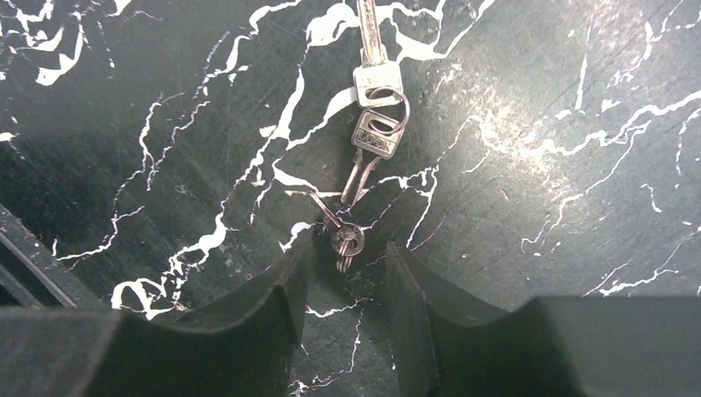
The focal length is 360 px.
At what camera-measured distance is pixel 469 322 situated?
6.4 centimetres

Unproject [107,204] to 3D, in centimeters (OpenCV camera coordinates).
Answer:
(-12.0, 0.3, 17.8)

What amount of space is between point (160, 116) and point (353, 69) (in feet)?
0.292

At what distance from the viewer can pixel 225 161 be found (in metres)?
0.162

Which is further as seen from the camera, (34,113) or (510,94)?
(34,113)

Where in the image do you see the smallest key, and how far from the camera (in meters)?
(346, 239), 0.161 meters

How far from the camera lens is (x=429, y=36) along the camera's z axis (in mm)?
137

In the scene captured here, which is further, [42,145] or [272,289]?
[42,145]

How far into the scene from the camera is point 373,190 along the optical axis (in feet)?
0.507

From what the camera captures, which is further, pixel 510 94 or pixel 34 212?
pixel 34 212

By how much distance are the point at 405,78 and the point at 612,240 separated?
105 millimetres

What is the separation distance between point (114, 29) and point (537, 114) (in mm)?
179

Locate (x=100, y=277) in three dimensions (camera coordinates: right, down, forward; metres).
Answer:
(-0.132, 0.041, 0.189)

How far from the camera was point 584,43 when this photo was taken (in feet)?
0.424

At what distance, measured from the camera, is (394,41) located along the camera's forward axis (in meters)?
0.139

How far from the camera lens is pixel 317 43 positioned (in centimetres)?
14.4

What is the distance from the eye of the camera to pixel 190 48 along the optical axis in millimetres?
153

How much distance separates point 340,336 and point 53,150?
16.7cm
